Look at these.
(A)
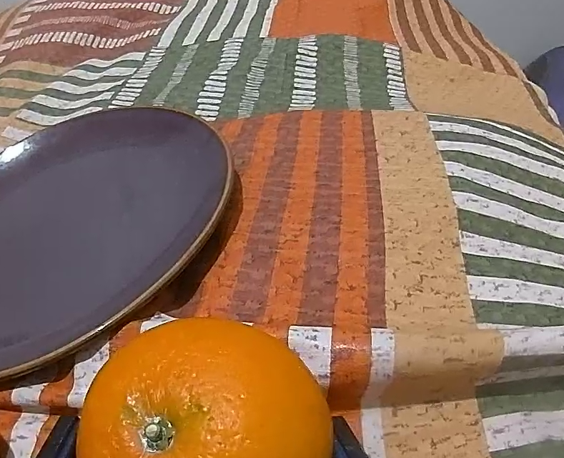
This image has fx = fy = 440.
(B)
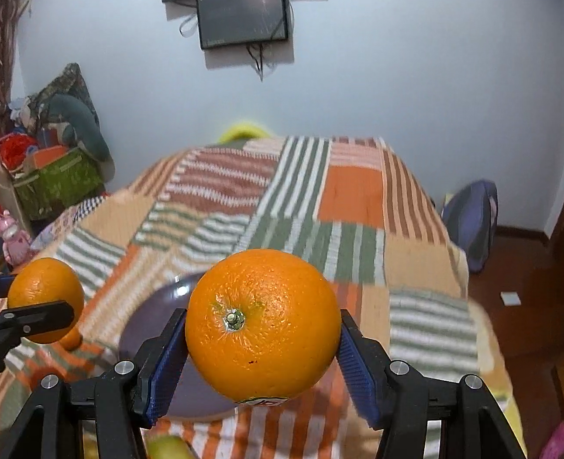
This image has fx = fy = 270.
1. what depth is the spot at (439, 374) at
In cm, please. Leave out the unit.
21.7
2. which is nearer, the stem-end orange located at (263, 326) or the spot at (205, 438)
stem-end orange located at (263, 326)
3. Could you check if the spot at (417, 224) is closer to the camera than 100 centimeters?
Yes
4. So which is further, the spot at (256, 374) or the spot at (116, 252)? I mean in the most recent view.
spot at (116, 252)
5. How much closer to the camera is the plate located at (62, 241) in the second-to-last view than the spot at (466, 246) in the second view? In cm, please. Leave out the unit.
90.1
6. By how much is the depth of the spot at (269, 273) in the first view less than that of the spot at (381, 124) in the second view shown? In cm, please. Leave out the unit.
101.6
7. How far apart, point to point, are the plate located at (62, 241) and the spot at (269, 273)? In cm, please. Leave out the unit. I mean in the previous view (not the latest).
10.6
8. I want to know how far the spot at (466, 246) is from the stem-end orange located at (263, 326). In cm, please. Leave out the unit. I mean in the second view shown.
136.6
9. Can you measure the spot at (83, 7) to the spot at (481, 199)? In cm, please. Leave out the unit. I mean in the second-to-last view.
45.8
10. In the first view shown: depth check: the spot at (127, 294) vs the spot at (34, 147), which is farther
spot at (34, 147)
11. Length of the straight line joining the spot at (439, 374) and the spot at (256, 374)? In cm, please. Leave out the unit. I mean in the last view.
24.6
